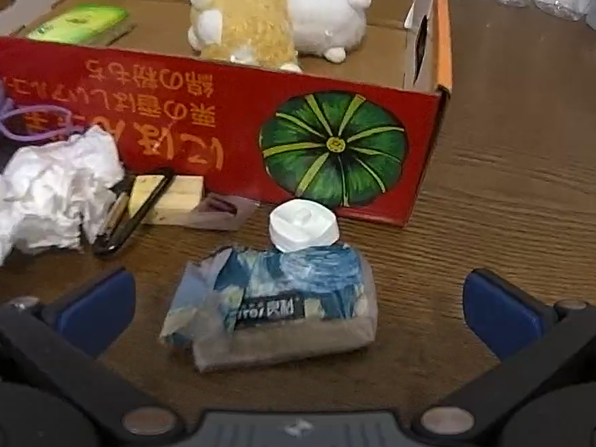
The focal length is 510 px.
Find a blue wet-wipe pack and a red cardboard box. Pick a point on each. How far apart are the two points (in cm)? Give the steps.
Blue wet-wipe pack: at (244, 304), depth ≈ 16.2 cm
Red cardboard box: at (346, 135), depth ≈ 19.7 cm
Offset in the image plane ≈ 6.7 cm
Depth offset = 19.7 − 16.2 = 3.5 cm
Distance = √(offset in the image plane² + depth offset²) = √(6.7² + 3.5²) = 7.6 cm
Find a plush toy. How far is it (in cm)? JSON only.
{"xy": [240, 9], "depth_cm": 29.5}
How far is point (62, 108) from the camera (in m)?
0.22
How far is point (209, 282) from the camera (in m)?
0.17
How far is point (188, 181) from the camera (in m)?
0.22
